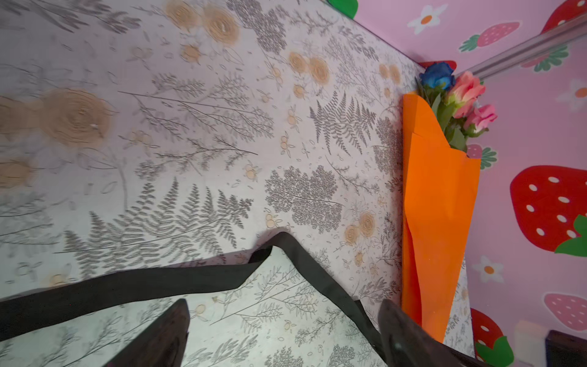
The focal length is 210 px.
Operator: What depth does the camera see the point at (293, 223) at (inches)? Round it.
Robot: 11 in
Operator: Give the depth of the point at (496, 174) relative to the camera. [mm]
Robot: 528 mm
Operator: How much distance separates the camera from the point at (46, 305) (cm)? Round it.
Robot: 15 cm
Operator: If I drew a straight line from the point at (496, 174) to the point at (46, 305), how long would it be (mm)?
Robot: 822 mm
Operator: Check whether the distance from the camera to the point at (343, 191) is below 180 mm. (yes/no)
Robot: no
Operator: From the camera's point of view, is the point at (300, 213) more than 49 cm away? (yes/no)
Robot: no
